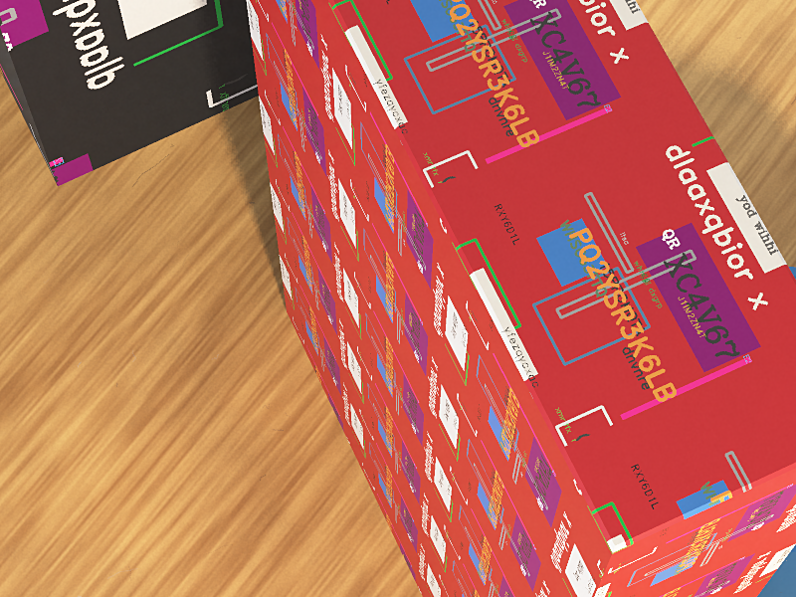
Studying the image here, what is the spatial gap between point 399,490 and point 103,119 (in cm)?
17.5

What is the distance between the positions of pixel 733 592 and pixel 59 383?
29.8cm

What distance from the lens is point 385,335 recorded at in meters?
0.522

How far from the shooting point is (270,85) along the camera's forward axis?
20.97 inches

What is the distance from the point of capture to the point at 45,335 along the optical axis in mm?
713

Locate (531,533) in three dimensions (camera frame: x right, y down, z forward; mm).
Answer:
(28, 50, 441)

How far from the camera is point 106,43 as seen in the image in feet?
2.170

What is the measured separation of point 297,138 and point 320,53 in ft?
0.278

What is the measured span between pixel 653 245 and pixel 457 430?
0.330ft

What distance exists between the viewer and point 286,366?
0.709 m

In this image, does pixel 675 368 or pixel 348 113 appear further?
pixel 348 113

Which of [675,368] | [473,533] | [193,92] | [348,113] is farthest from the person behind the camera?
[193,92]

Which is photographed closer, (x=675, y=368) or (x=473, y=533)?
(x=675, y=368)

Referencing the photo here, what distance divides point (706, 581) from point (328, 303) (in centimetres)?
18.3

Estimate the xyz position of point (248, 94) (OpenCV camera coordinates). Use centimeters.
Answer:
(-5.3, -7.3, 74.0)

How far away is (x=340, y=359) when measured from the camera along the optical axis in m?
0.627

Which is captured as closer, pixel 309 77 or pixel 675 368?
pixel 675 368

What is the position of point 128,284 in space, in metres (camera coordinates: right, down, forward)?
(-0.093, -0.005, 0.720)

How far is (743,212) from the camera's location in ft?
1.293

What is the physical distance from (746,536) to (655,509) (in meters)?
0.055

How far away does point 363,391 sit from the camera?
1.992 ft

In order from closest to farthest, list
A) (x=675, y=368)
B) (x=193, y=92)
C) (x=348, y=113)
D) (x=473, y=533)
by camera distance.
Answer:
(x=675, y=368) < (x=348, y=113) < (x=473, y=533) < (x=193, y=92)

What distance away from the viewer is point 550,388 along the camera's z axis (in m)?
0.381
